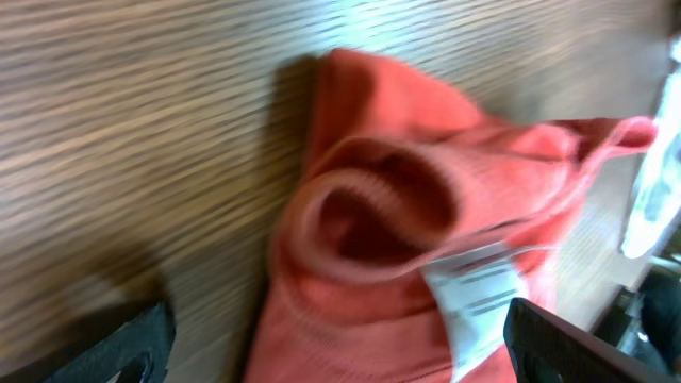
the point at (529, 350)–the point at (170, 261) distance (centimeters) = 9.6
the point at (562, 328)–the point at (104, 362) distance (centimeters) = 9.6
the point at (341, 318)–the point at (387, 19) distance (centimeters) = 10.3
the point at (170, 261)-to-point at (387, 19) depth gap (centimeters) = 2.5
the point at (341, 318) camera distance (centimeters) = 11.1
depth to the point at (104, 362) (centimeters) = 6.9
more distant: the point at (316, 37) or the point at (562, 328) = point at (316, 37)
